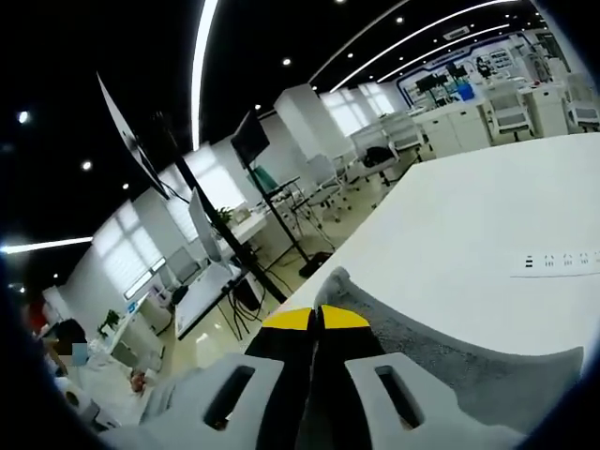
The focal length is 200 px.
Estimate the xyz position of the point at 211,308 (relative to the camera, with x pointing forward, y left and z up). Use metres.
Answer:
(0.431, 0.260, -0.234)

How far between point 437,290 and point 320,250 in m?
2.088

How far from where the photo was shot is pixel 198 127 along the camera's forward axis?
2.817m

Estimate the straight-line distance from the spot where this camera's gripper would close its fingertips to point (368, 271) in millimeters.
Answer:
313

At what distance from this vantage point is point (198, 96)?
2006mm

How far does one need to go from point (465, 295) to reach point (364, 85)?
22.237 feet

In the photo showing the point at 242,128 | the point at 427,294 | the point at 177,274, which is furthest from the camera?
the point at 177,274

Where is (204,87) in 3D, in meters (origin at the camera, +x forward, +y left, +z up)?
(2.333, 1.718, 2.121)

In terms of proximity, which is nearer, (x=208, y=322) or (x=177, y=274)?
(x=208, y=322)

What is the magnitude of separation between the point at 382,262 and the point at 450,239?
16.0 centimetres

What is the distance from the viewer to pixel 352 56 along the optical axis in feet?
11.329

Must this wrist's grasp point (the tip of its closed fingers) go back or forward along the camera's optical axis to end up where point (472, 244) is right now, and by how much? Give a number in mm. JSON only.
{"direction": "forward", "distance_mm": 151}

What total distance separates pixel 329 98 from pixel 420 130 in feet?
11.606

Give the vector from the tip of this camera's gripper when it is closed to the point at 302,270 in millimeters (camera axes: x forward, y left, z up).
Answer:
(1837, 102, -466)

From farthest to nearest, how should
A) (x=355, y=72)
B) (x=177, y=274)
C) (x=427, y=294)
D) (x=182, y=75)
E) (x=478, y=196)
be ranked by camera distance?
(x=355, y=72) > (x=177, y=274) > (x=182, y=75) > (x=478, y=196) > (x=427, y=294)

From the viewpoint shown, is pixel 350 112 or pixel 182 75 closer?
pixel 182 75

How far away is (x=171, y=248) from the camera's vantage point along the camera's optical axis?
343.7cm

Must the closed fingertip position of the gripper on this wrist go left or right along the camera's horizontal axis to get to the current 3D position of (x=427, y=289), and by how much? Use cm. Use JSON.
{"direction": "right", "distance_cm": 18.3}

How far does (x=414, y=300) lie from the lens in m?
0.273

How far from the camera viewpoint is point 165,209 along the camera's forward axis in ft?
11.221

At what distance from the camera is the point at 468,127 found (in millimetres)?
1532

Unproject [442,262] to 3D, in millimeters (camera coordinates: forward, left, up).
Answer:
(298, -240, -80)

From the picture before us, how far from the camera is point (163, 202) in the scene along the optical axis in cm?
339.6

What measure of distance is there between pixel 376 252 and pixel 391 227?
0.331ft

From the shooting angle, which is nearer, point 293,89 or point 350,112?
point 293,89

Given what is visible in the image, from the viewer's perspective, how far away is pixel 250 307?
1.807 meters

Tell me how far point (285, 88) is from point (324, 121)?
120.3 centimetres
